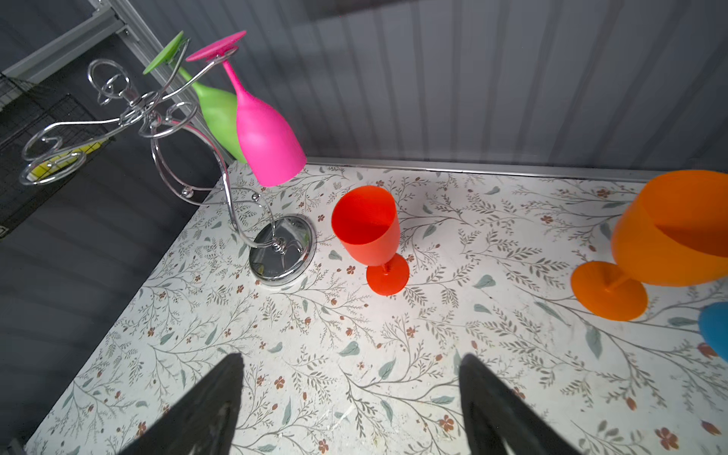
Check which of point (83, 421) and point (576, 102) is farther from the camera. point (83, 421)
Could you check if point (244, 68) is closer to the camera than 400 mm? no
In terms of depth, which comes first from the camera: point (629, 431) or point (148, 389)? point (629, 431)
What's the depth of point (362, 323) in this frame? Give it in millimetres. 409 mm
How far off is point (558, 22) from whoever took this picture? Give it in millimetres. 319 mm
